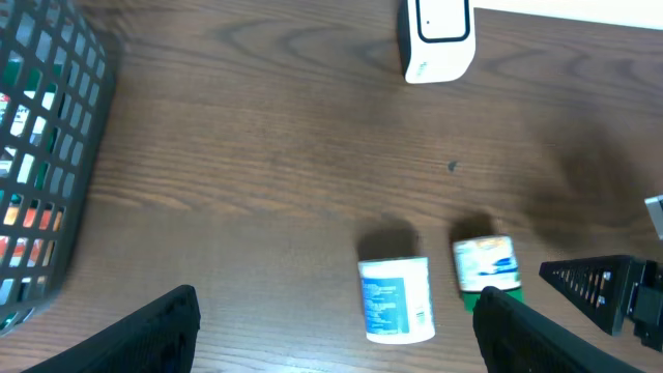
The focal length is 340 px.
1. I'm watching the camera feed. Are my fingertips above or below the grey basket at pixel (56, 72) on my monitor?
Below.
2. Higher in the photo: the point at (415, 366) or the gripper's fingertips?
The gripper's fingertips.
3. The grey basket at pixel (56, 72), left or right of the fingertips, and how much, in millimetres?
Left by 283 mm.
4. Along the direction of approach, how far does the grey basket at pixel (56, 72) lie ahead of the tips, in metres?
0.285 m.
